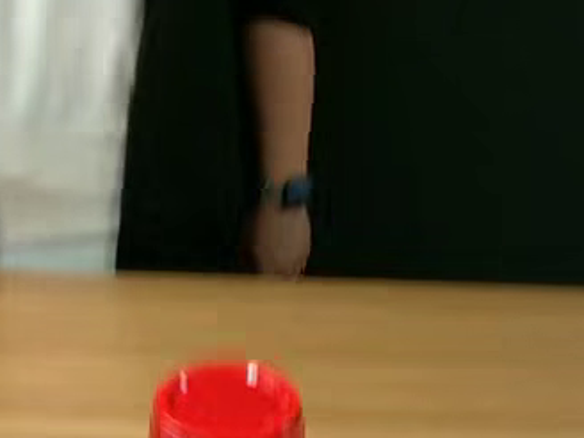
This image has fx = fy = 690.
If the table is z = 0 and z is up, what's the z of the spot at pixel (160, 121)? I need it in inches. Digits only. 5.4
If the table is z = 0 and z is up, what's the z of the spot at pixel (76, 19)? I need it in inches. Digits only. 9.2
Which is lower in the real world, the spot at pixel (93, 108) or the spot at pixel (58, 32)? spot at pixel (93, 108)
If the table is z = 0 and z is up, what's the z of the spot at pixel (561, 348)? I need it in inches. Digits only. 0.0
